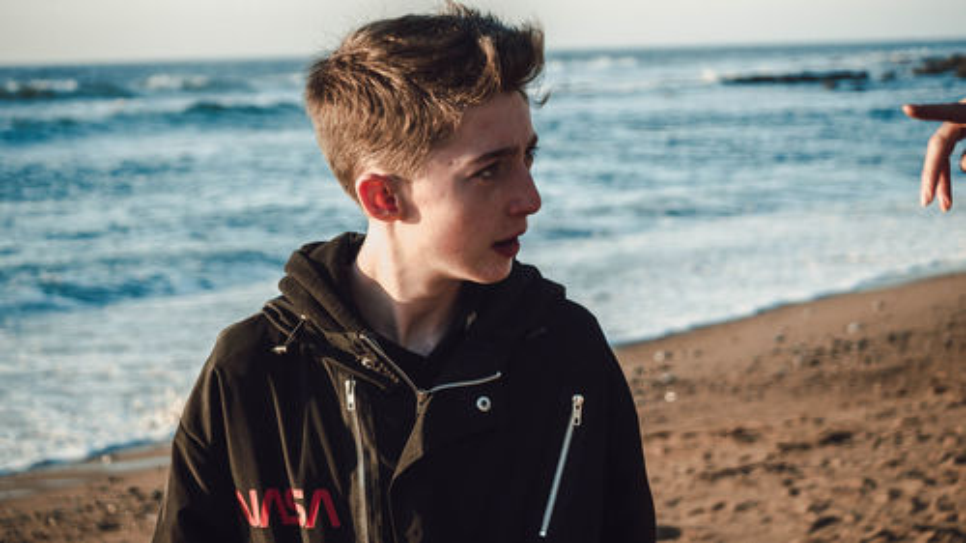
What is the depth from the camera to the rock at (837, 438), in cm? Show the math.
Edges: (818, 439), (852, 436)
Physical span parallel to the image plane ≈ 20.7 cm
Span in pixels = √((852 − 818)² + (439 − 436)²) = 34 px
Focal length ≈ 840 px
Depth = focal length × physical span ÷ span in pixels = 840 × 20.7 ÷ 34 = 511.4 cm
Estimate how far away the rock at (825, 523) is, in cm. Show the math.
Edges: (807, 531), (840, 518)
Physical span parallel to the image plane ≈ 16.9 cm
Span in pixels = √((840 − 807)² + (531 − 518)²) = 35 px
Depth = focal length × physical span ÷ span in pixels = 840 × 16.9 ÷ 35 = 405.6 cm
